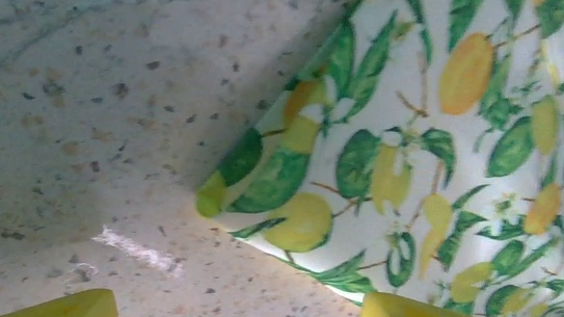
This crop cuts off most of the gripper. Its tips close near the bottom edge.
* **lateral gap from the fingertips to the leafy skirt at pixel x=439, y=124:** Right 6.3cm.
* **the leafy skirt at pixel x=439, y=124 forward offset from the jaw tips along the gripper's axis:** 5.1cm.
